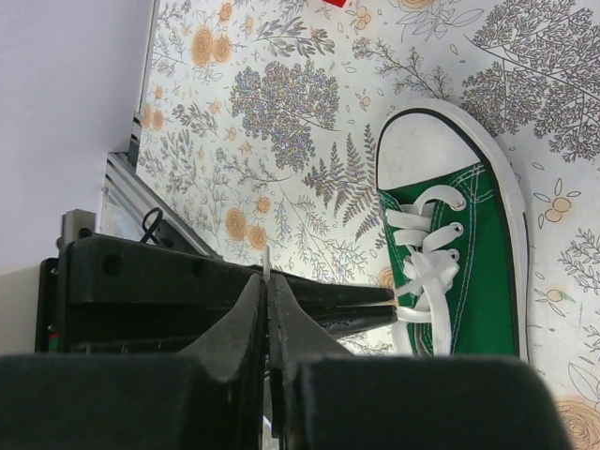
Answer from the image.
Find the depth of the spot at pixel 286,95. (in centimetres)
Depth: 40.4 centimetres.

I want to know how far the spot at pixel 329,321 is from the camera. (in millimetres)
Roughly 158 millimetres from the viewpoint.

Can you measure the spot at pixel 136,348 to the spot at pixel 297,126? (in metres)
My estimate is 0.301 metres.

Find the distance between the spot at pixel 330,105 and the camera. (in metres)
Maybe 0.371 metres.

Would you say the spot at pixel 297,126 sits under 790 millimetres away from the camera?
Yes.

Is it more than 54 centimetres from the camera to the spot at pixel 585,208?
No.

